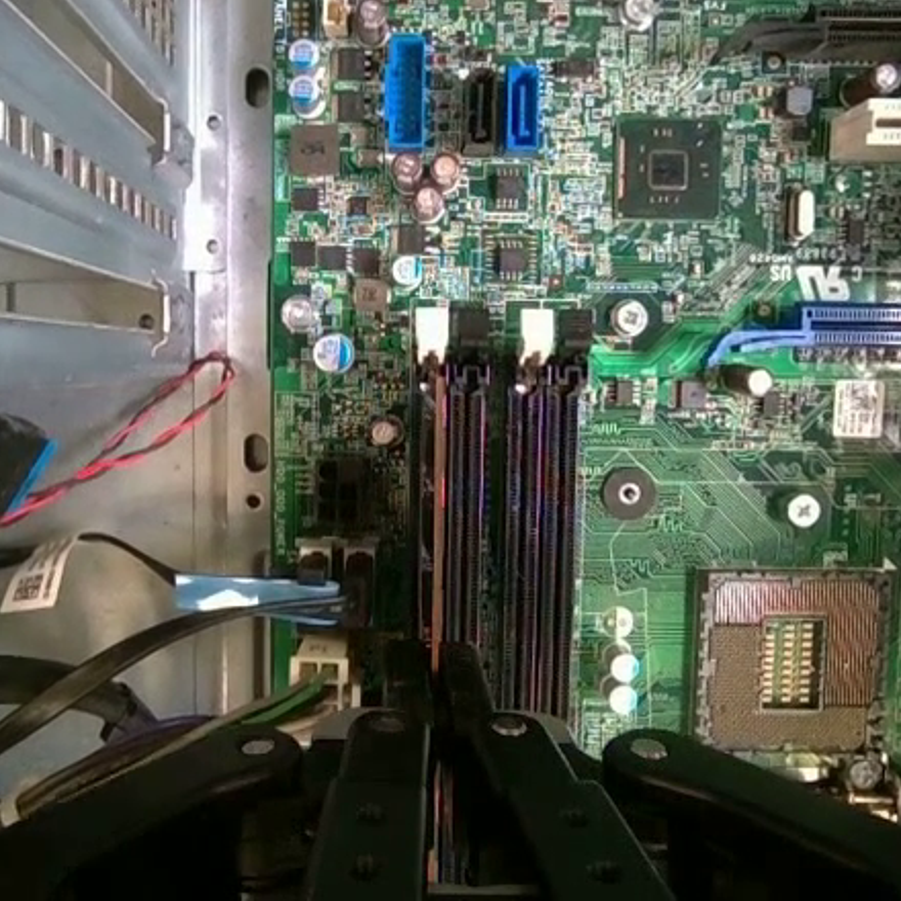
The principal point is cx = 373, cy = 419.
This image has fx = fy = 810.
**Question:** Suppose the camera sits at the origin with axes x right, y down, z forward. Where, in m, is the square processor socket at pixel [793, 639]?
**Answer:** (0.096, 0.051, 0.183)

